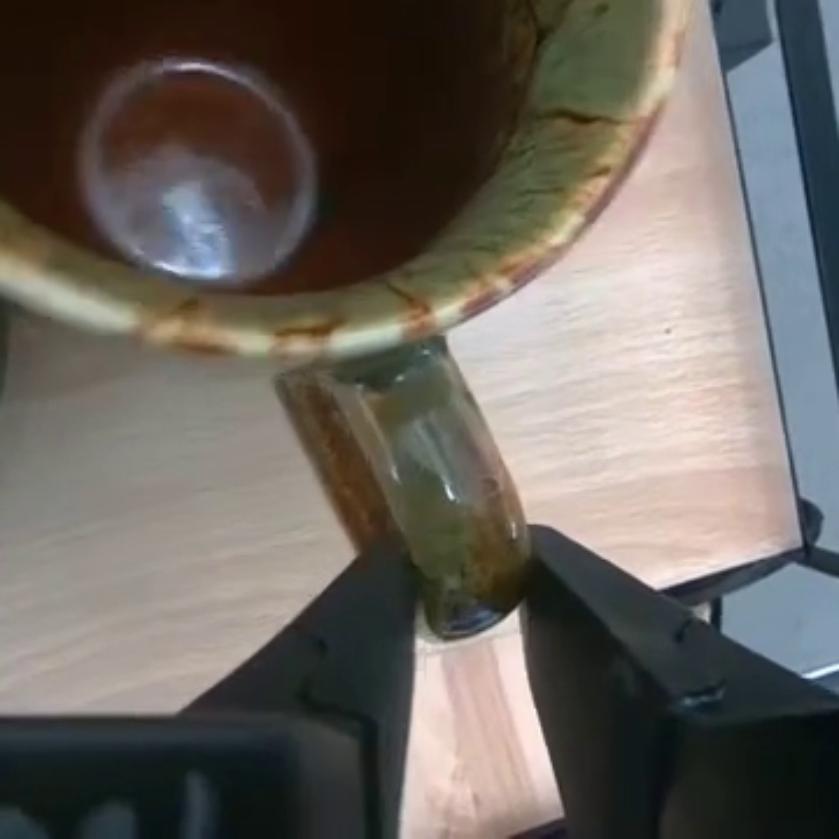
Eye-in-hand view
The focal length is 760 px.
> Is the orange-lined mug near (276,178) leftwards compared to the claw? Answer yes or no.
yes
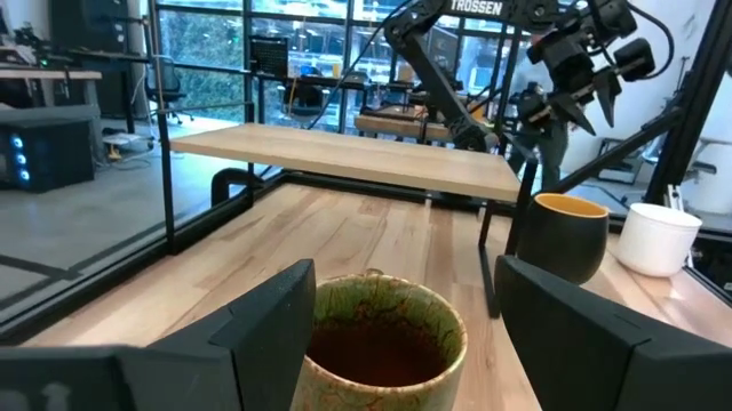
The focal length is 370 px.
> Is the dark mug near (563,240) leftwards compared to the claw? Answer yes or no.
no
